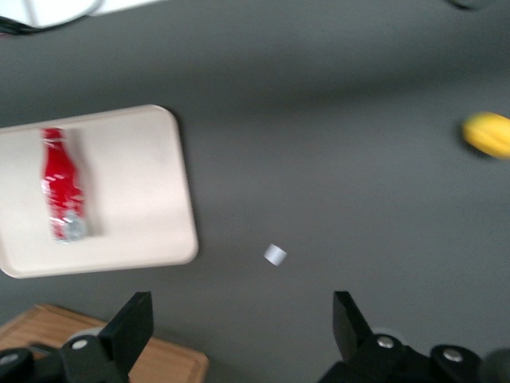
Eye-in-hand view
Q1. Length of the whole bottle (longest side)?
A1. 194 millimetres.

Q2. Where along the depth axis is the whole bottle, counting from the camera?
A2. 499 millimetres.

